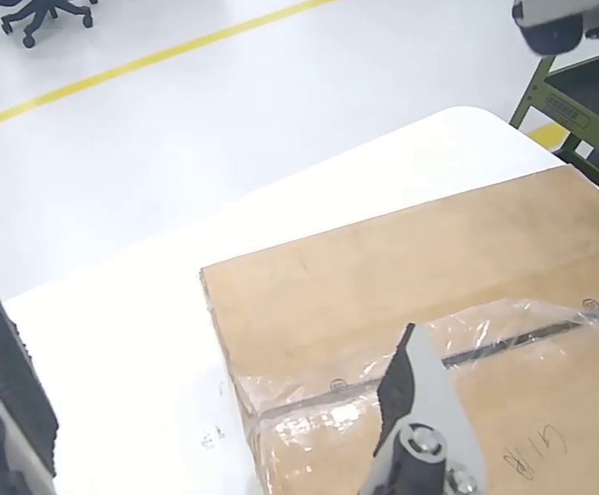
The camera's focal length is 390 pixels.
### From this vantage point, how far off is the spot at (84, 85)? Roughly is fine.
About 196 centimetres from the camera.

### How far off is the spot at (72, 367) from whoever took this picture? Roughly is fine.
Maybe 39 centimetres.

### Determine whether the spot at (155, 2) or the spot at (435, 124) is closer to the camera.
Should be the spot at (435, 124).

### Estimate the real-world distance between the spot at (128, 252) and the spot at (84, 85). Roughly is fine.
Somewhere around 191 centimetres.

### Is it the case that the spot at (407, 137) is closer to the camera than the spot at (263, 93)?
yes

